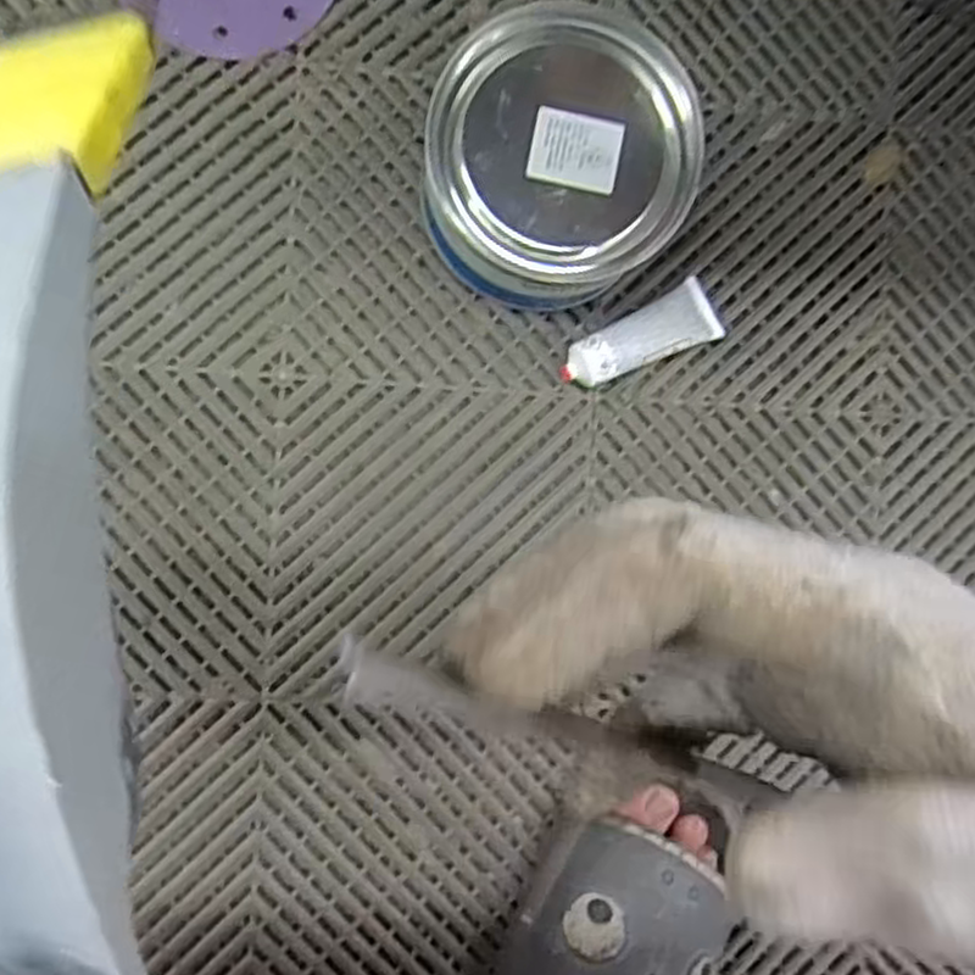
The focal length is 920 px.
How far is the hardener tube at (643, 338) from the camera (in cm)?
59.2
